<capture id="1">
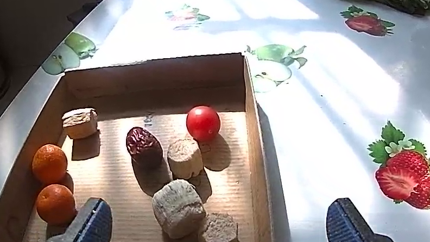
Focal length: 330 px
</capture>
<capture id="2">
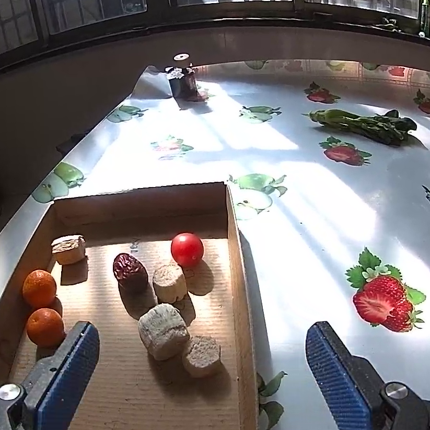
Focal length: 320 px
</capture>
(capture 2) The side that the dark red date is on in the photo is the left.
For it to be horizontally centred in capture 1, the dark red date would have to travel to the right.
